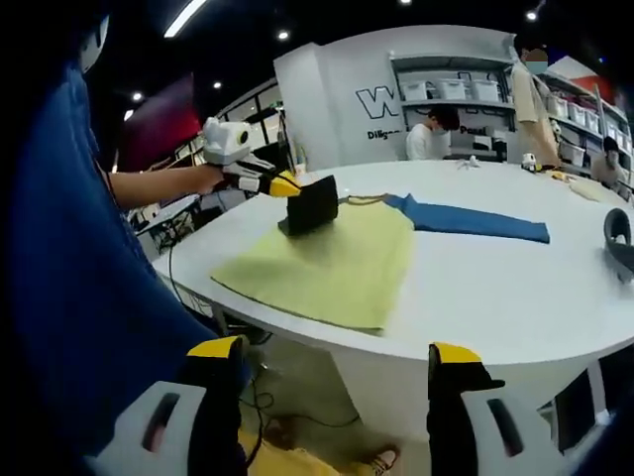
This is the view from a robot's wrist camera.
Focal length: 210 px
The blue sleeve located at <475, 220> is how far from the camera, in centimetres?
36.0
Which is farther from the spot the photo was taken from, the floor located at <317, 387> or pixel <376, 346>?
floor located at <317, 387>
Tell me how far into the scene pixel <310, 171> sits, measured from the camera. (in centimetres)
291.5
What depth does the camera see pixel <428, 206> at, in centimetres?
46.1
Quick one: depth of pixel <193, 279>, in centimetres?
42.1
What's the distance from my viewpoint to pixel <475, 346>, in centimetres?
15.7
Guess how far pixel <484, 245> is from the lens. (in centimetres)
29.0
